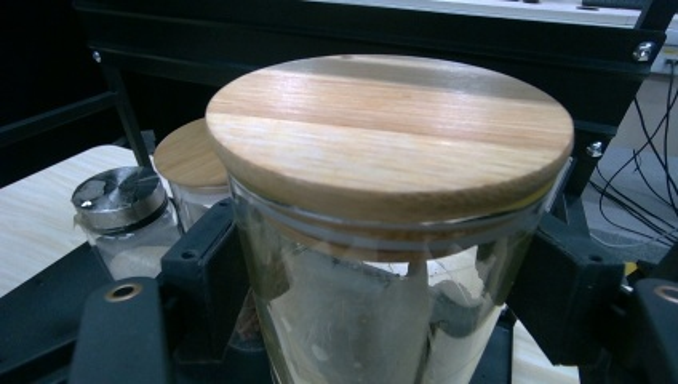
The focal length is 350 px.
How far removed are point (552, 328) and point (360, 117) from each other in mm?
63

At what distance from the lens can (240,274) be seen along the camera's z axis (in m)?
0.085

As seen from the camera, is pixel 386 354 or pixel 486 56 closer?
pixel 386 354

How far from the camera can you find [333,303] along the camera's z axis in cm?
6.1

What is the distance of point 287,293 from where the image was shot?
6.5cm

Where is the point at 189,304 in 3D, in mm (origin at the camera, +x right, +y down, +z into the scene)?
(-31, 23, 72)

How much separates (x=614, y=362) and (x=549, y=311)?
0.014 m

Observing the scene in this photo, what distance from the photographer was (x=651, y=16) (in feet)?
0.514

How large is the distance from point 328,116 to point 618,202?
6.295ft

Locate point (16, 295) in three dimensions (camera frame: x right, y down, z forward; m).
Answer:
(-0.269, 0.086, 0.289)

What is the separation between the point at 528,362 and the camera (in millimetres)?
266

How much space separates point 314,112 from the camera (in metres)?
0.066

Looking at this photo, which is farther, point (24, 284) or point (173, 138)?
point (24, 284)

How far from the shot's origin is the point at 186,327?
7.4cm

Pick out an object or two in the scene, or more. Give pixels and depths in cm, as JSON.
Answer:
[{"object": "jar", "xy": [382, 240], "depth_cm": 5.1}]

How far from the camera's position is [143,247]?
0.241 meters

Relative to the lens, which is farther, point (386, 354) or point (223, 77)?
point (223, 77)
